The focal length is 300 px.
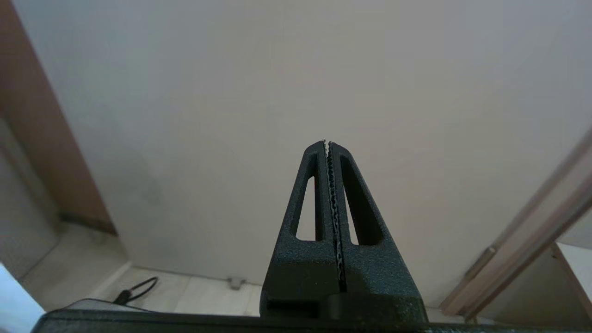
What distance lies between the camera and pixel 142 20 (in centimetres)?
44.6

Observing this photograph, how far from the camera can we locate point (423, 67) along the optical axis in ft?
1.450

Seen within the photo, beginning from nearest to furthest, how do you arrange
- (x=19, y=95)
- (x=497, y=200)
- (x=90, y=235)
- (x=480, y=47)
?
1. (x=480, y=47)
2. (x=497, y=200)
3. (x=19, y=95)
4. (x=90, y=235)

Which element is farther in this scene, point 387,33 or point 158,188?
point 158,188

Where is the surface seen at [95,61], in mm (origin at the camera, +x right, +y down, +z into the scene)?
(-343, -181, 500)

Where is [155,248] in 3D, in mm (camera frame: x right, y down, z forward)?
(-408, 234, 855)

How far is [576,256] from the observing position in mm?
568

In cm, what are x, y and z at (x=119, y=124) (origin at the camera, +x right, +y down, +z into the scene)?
(-34.8, -8.5, 58.0)

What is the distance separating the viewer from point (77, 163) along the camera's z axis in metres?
0.853

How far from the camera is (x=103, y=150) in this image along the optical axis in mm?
629

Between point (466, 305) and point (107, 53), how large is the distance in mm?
1053

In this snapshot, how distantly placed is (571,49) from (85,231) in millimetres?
1306

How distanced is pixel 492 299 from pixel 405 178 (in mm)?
480

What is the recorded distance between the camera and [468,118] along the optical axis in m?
0.482

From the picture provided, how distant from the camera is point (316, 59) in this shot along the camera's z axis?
45.5 centimetres

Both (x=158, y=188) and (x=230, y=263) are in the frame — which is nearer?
(x=158, y=188)

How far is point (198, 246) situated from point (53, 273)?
1.586 feet

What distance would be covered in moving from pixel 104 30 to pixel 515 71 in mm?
626

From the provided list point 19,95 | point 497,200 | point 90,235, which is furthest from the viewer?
point 90,235

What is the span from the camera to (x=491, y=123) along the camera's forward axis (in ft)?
1.578

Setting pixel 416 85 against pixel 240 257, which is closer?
pixel 416 85

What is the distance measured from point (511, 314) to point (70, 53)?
1.167m

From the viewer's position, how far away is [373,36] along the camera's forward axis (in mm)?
425
